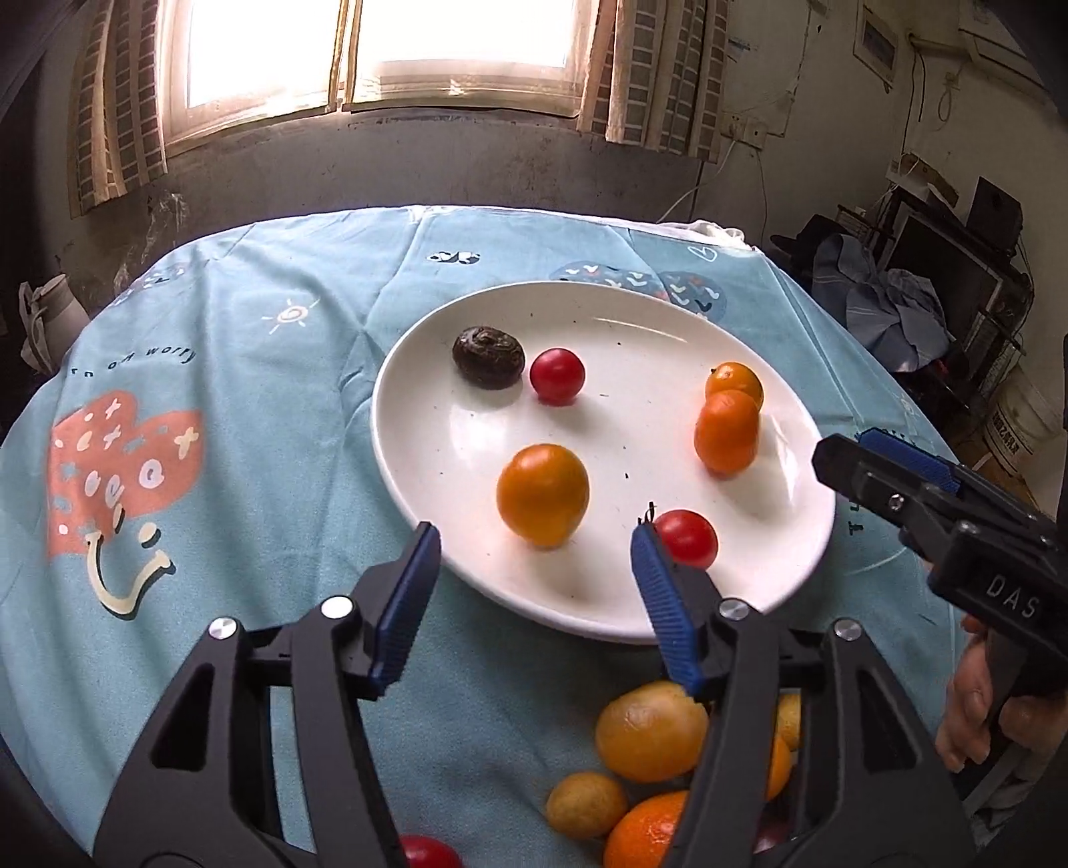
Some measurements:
(1) Please determine how far apart the dark brown fruit at pixel (487, 356) and the white plate at pixel (446, 438) are. Roughly is fine.
Solution: 5 centimetres
(2) how wide would u say the dark brown fruit at pixel (487, 356) is
Roughly is fine.
Solution: 4 centimetres
(3) Give me the depth of the white plate. Roughly is fine.
Solution: 21 centimetres
